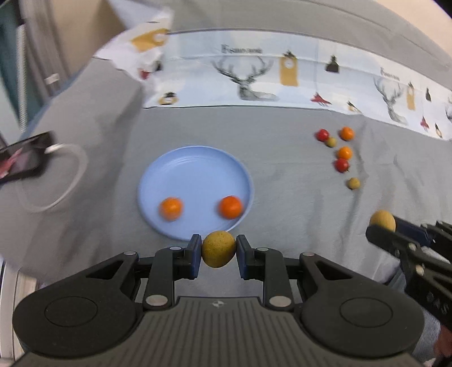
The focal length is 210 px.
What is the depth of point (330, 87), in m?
0.604
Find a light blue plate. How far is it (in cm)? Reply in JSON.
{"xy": [197, 175], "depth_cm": 39.3}
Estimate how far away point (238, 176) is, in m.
0.387
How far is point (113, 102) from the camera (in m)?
0.361
